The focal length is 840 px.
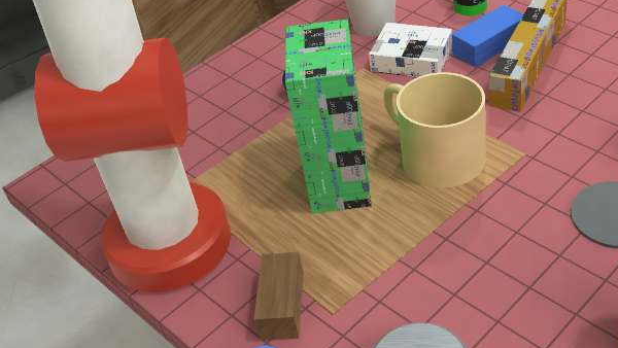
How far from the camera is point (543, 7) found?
1.005m

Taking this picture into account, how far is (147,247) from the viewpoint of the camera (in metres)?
0.816

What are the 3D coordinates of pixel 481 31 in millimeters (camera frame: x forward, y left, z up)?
(1011, -210, 174)

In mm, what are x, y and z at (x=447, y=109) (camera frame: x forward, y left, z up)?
(905, -150, 70)

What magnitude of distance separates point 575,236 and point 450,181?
13.8cm

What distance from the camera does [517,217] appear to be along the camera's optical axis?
0.823 meters

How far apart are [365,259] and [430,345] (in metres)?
0.143

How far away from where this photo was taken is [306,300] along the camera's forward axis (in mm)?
789

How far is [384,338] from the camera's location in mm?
702

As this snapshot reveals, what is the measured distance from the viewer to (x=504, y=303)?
751mm

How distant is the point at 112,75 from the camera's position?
68.8 centimetres

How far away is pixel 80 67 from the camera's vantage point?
26.80 inches
